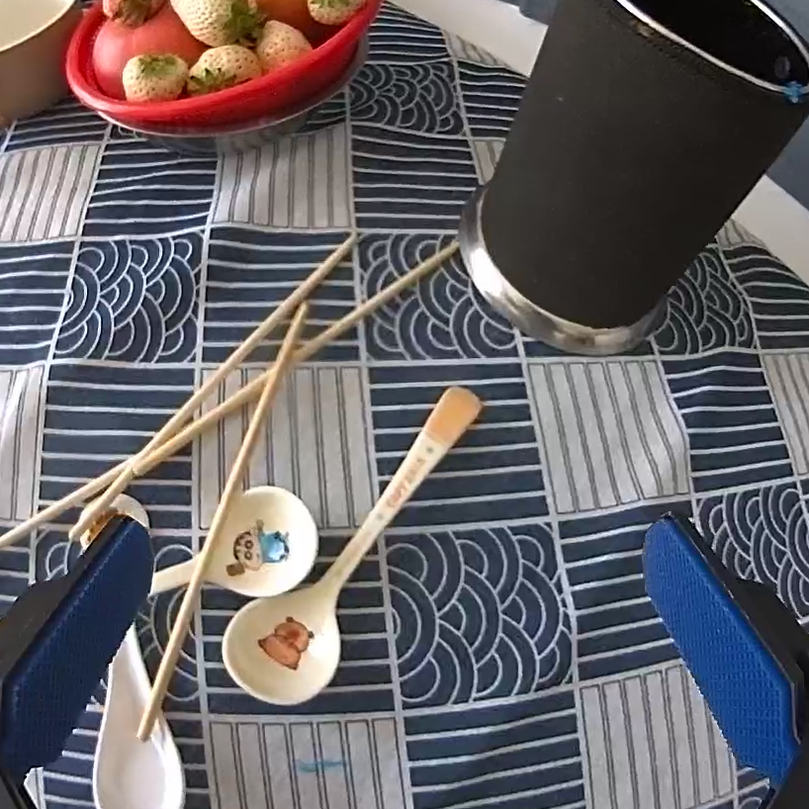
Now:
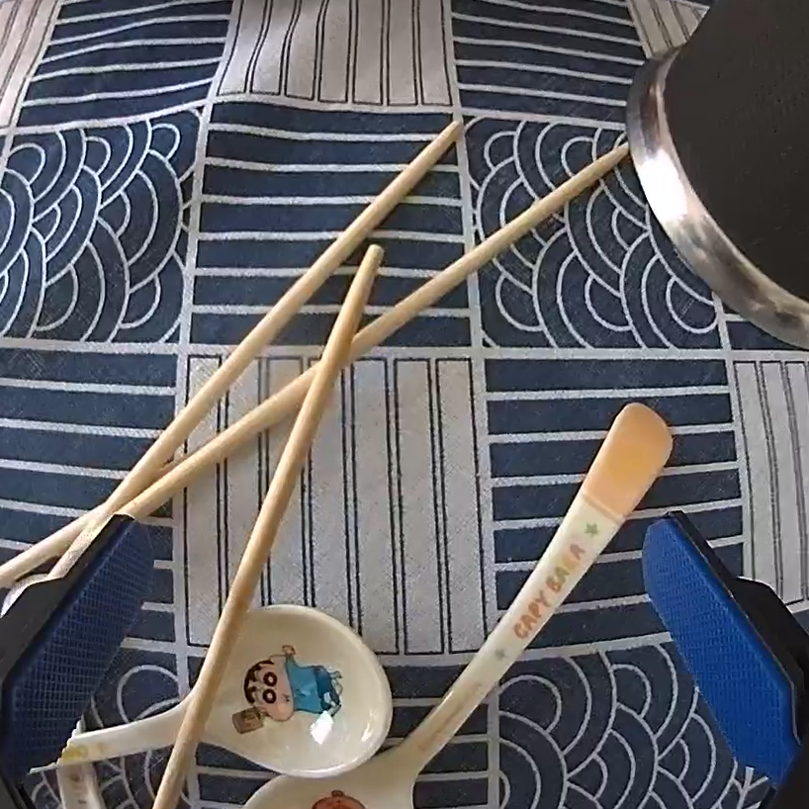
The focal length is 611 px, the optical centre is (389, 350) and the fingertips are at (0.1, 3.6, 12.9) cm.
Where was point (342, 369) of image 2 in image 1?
[286, 369]
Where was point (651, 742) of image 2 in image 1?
[493, 595]
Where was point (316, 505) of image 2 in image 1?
[274, 444]
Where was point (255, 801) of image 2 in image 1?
[238, 617]
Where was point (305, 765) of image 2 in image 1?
[268, 592]
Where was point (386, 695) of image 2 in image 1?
[316, 542]
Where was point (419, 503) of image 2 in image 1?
[332, 444]
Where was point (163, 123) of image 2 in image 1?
[180, 239]
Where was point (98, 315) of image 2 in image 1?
[146, 348]
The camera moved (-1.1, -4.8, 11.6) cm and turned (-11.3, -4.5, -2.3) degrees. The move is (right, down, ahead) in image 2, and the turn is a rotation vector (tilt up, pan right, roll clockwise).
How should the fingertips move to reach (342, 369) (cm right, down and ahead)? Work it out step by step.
In image 1: (286, 369)
Lens distortion: small
With the camera's turn undone = (286, 369) rotated by (11.3, 4.5, 2.3) degrees = (336, 245)
Disparity in y = 245 - 369 = -124 px
Pixels from centre = 245 - 350 = -105 px
Depth = (focal length · move down - pixels from centre · move ahead) / disparity = (611 · (-4.8) - (-105) · 11.6) / (-124) = (-2932.8 - (-1218)) / (-124) = -1714.8 / (-124) = 13.8 cm
Right of the camera = (x - centre x) · depth / focal length = (342 - 389) · 13.8 / 611 = -1.1 cm
Down from the camera = (y - centre y) · depth / focal length = (369 - 350) · 13.8 / 611 = 0.4 cm
Offset = (right, down, depth) - fingertips = (-1.1, 0.4, 13.8) - (0.1, 3.6, 12.9) = (-1.2, -3.2, 0.9) cm
Is that point where the fingertips would close? no
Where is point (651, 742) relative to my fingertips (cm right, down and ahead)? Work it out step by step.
In image 1: (493, 595)
Lens distortion: too large to triangulate
Estimated depth ≈ 12.4 cm
Right of the camera ≈ 6.8 cm
Down from the camera ≈ 10.2 cm
Offset = (right, down, depth) - fingertips = (6.8, 10.2, 12.4) - (0.1, 3.6, 12.9) = (6.7, 6.6, -0.5) cm
Is that point where the fingertips would close? no
